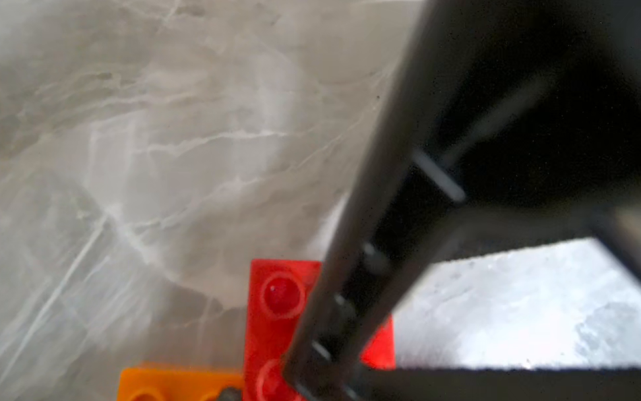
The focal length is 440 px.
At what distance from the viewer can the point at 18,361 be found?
0.409 feet

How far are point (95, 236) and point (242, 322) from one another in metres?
0.050

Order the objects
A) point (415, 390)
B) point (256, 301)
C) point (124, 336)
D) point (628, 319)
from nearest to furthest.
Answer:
point (415, 390), point (256, 301), point (124, 336), point (628, 319)

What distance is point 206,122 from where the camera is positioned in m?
0.146

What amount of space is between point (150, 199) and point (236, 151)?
30 millimetres

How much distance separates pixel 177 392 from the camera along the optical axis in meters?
0.110

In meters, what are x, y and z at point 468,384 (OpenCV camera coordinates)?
(0.022, 0.025, 0.067)

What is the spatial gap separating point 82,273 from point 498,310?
128 mm

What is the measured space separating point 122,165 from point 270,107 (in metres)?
0.050

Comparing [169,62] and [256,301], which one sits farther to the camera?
[169,62]

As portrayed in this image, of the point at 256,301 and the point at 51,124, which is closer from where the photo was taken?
the point at 256,301

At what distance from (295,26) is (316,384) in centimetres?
12.0

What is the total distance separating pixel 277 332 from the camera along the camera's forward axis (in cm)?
9.3

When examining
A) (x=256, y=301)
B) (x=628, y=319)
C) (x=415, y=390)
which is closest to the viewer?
(x=415, y=390)

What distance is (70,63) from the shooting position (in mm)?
144

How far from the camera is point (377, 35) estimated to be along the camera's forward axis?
161 mm

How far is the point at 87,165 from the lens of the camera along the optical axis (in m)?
0.138

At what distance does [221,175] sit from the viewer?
0.143 meters

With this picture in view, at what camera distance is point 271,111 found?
0.149 metres

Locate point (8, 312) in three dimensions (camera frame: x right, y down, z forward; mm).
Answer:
(-88, 29, 127)

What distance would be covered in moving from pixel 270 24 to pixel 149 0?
0.043 meters

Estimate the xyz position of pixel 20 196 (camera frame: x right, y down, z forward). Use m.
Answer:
(-0.091, -0.001, 0.134)

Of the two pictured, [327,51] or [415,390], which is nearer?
[415,390]
